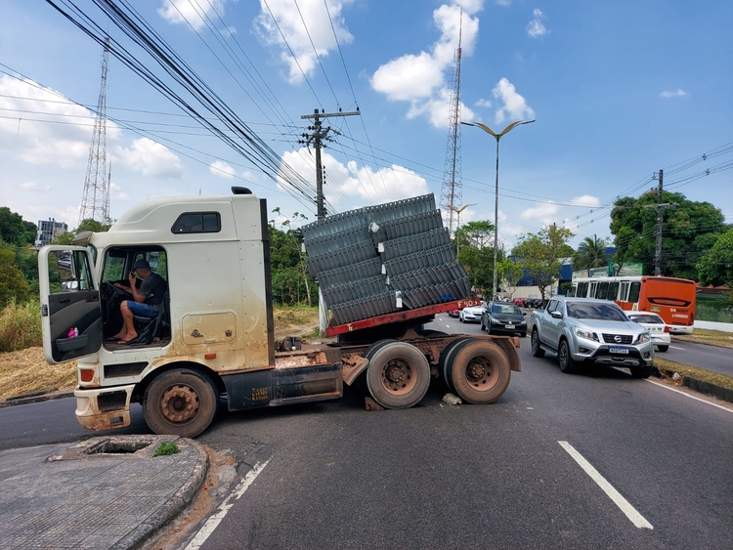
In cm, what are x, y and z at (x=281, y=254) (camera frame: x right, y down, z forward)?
(-650, -158, 3622)

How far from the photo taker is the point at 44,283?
5.27 m

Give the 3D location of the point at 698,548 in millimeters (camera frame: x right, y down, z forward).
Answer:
(2393, 1974, 3398)

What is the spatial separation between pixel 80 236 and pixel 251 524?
4.26 meters

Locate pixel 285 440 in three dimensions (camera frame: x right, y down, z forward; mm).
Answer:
(-1025, 2100, 5992)

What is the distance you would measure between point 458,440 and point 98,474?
13.2 ft

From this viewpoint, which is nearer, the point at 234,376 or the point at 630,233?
the point at 234,376

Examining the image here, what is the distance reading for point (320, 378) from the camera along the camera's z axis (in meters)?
6.90

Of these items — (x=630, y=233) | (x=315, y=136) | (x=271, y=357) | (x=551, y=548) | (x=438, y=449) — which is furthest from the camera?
(x=630, y=233)

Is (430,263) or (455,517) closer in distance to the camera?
(455,517)

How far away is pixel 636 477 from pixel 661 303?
21571 mm

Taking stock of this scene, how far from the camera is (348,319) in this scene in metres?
7.62

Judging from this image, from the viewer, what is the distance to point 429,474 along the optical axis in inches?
187

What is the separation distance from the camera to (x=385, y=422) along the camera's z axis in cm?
666

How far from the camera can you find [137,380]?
19.7 feet

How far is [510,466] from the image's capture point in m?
4.95

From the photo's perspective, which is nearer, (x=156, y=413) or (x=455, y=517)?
(x=455, y=517)

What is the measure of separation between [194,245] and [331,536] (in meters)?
4.03

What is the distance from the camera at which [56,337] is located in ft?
17.7

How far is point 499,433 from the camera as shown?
6.13 meters

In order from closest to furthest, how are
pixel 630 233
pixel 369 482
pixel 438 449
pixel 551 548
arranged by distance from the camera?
pixel 551 548 → pixel 369 482 → pixel 438 449 → pixel 630 233

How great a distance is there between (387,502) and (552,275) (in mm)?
40697

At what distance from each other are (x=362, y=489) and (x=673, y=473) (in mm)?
3190
